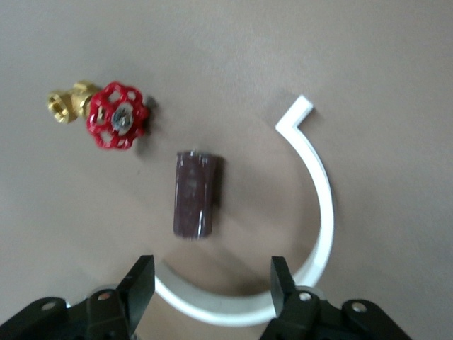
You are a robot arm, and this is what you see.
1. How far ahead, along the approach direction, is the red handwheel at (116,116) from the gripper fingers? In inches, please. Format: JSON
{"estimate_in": 1.3}
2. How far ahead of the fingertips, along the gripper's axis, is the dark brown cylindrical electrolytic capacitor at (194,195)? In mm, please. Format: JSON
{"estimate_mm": 37}
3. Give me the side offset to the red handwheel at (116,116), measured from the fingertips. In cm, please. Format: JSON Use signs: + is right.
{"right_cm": -6.8}
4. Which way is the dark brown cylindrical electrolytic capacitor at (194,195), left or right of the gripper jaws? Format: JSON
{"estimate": "left"}
